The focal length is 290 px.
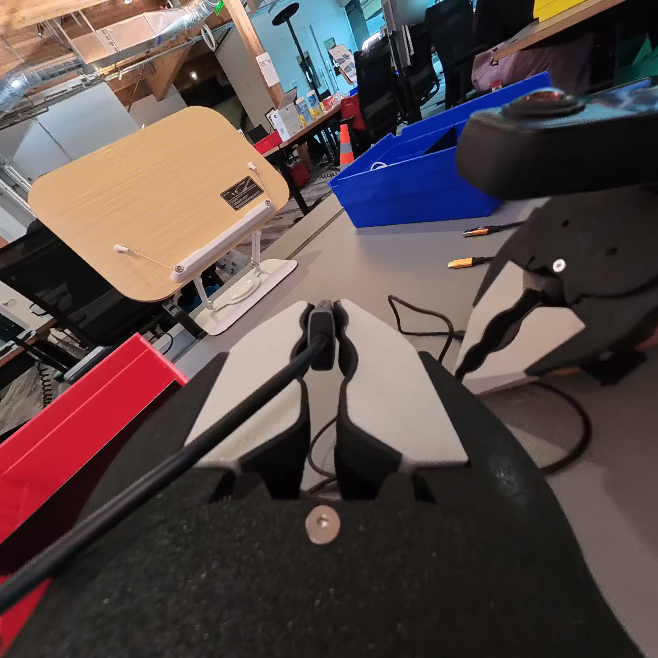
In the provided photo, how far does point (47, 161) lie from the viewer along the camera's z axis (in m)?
4.826

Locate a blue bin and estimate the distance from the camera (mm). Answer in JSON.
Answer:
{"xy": [411, 185], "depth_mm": 420}

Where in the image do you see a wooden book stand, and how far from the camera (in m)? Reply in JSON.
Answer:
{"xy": [153, 203], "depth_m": 0.445}

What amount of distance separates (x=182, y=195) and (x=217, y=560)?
0.538 m

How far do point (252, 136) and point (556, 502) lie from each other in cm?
606.5

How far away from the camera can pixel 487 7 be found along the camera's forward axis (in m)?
1.548

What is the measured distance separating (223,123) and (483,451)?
650 millimetres

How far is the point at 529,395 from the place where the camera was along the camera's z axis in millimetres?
204

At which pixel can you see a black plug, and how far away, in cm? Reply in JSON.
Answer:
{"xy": [321, 336], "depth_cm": 9.4}

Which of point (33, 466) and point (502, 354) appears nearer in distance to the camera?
point (502, 354)

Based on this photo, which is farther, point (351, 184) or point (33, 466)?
point (351, 184)

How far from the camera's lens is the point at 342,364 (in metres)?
0.104

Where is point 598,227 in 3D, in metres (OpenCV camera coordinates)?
(0.131, -0.050, 0.139)

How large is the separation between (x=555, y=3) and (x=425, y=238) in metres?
1.719

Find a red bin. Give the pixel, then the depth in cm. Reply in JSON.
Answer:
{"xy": [79, 409], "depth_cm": 35.9}

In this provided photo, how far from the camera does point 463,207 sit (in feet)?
1.318

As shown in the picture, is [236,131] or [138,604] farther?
[236,131]

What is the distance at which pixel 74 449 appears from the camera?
360 millimetres

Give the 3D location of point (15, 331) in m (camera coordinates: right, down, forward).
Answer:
(-2.399, 0.016, 2.173)

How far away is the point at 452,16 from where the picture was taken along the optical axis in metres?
1.796

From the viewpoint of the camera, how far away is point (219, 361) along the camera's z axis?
0.298 feet
